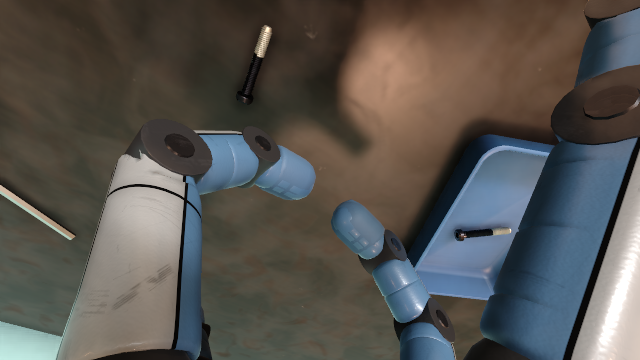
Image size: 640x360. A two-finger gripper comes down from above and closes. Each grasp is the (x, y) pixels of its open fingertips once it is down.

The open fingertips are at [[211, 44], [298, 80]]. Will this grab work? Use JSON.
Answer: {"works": true}

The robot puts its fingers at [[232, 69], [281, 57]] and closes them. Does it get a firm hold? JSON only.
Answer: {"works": false, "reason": "slips"}

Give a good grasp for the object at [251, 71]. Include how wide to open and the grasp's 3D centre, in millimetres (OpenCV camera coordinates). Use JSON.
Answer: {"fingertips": [[213, 48], [293, 89]], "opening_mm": 49, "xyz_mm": [-37, -64, 169]}

